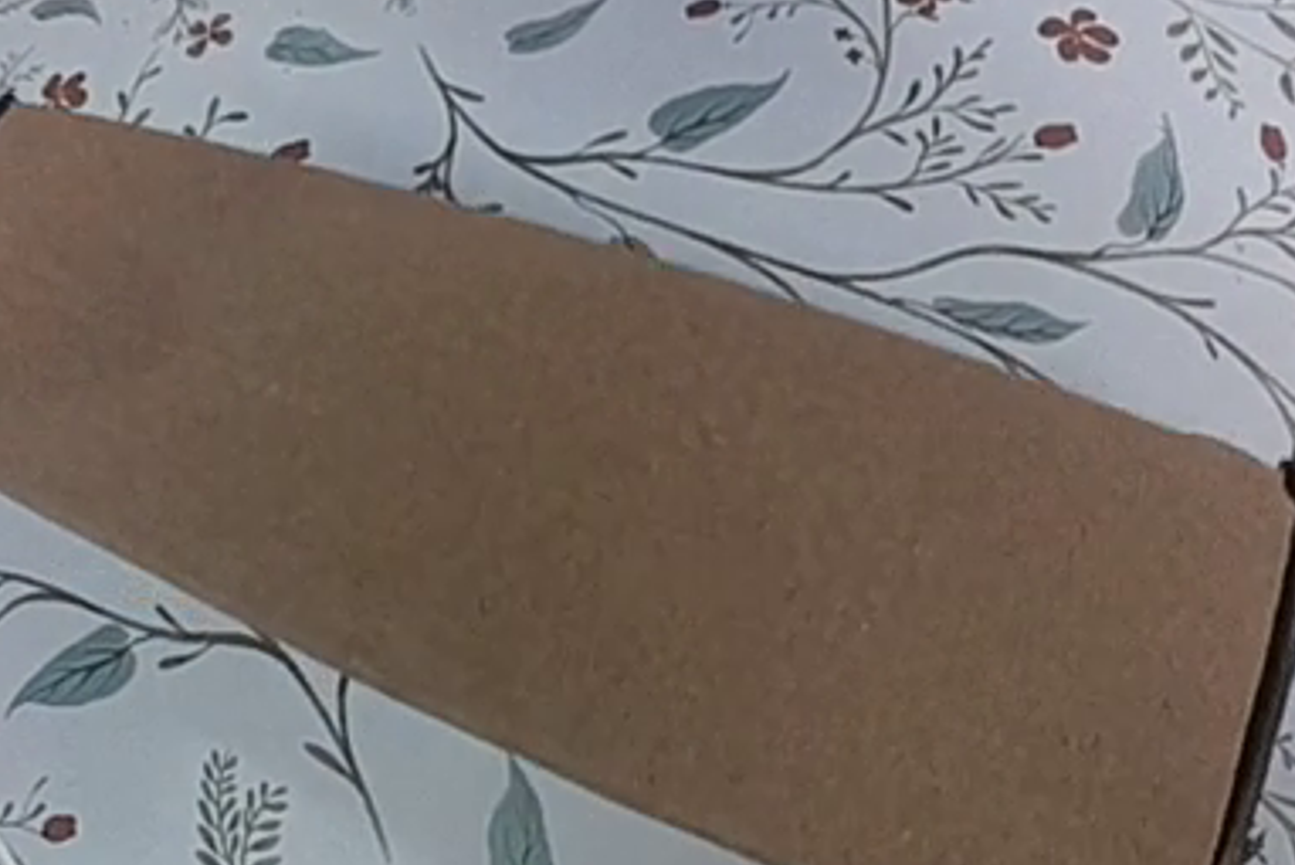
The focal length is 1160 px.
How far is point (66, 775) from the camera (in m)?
0.216
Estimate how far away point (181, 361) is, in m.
0.127
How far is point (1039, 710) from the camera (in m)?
0.093
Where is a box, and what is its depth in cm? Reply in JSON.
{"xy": [933, 632], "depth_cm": 9.7}
